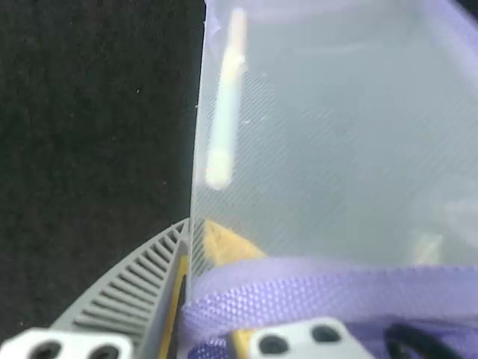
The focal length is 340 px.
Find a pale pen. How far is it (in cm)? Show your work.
Location: (225, 105)
Edge pixels: (217, 97), (240, 100)
Size in pixels = √((240 − 217)² + (100 − 97)²) = 23 px
True size ≈ 1.3 cm
Depth = focal length × true size / size in pixels = 340 × 1.3 / 23 = 19.2 cm
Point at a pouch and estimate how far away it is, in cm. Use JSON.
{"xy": [314, 149], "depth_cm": 18.6}
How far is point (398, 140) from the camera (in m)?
0.185
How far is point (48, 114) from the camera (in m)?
0.239
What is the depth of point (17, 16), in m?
0.226
